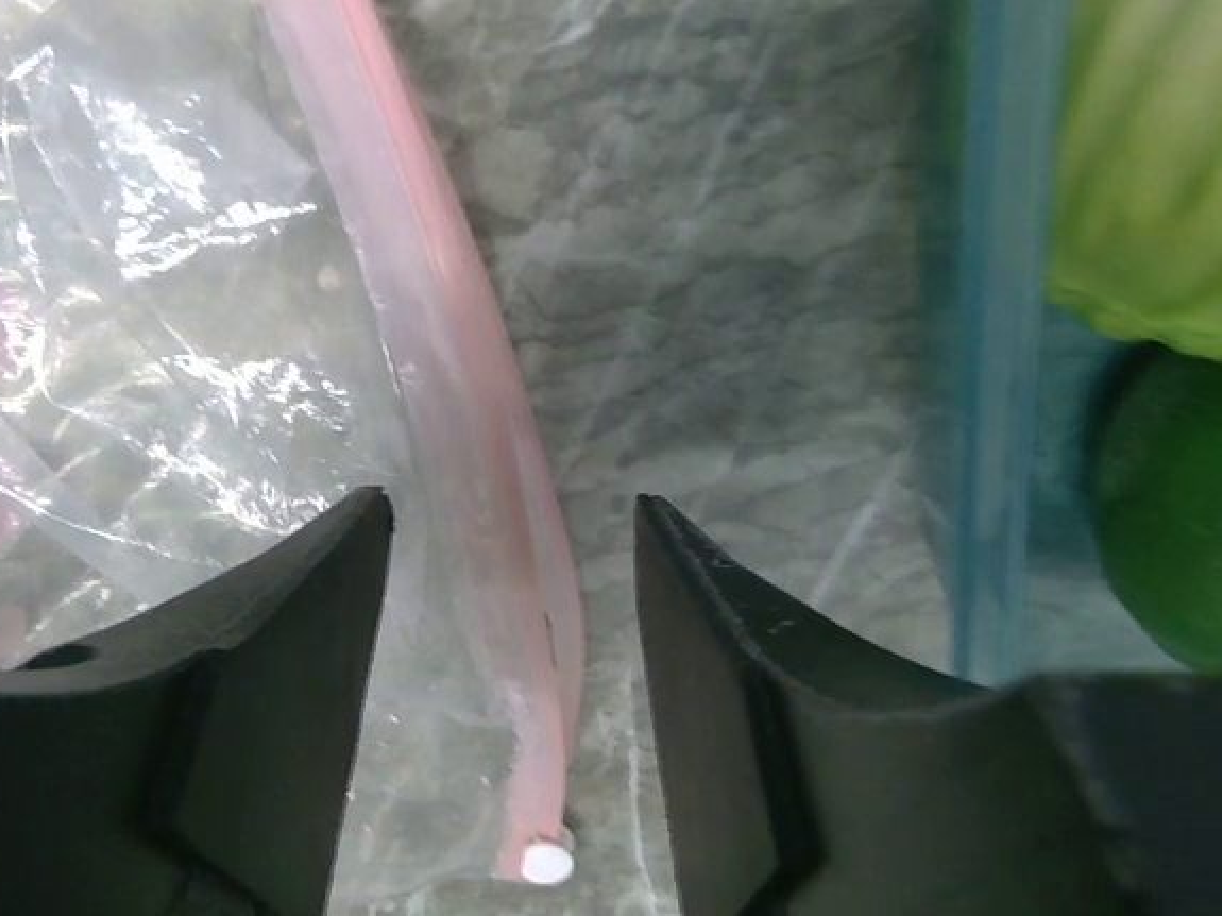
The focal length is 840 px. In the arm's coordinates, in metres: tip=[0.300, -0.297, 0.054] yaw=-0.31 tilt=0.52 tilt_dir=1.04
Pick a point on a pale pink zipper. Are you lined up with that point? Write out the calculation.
Pale pink zipper: pixel (449, 351)
Going straight down, the gripper lands at: (496, 422)
Error right in the picture ~ -0.010 m
Error up in the picture ~ 0.017 m
Picture right, in the arm's axes = (cos(yaw), sin(yaw)) = (cos(-0.31), sin(-0.31)) = (0.952, -0.305)
Picture up, in the arm's axes = (-sin(yaw), cos(yaw)) = (0.305, 0.952)
Move = error right * picture right + error up * picture up = -0.010 * (0.952, -0.305) + 0.017 * (0.305, 0.952) = (-0.004, 0.019) m
Goal = tip + move = (0.300, -0.297) + (-0.004, 0.019) = (0.296, -0.278) m
Length of the move = sqrt((-0.004)**2 + 0.019**2) = 0.019 m
Lined up (within 0.02 m)? 0.019 < 0.02, so yes
